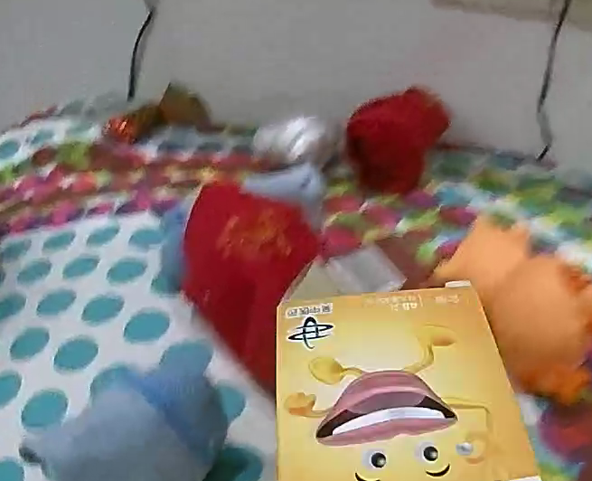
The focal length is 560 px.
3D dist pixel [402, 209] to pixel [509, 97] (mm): 134
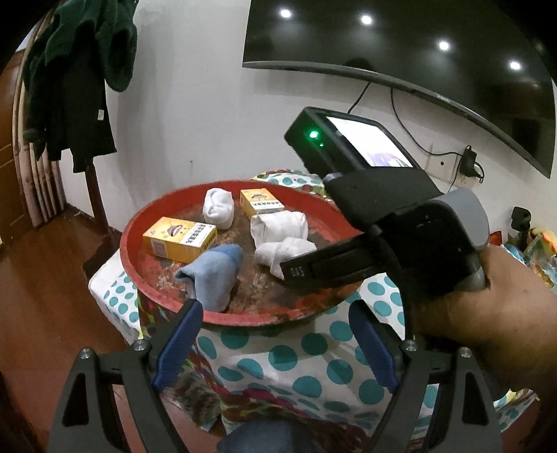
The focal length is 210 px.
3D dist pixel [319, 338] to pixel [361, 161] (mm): 158
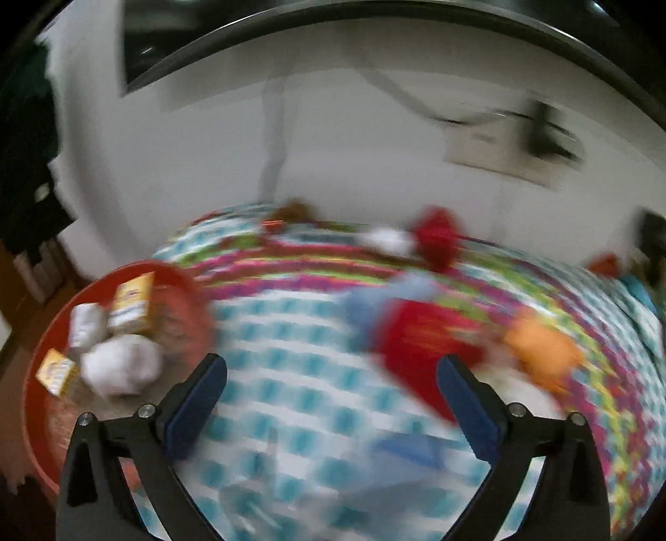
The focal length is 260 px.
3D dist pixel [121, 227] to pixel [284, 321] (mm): 855
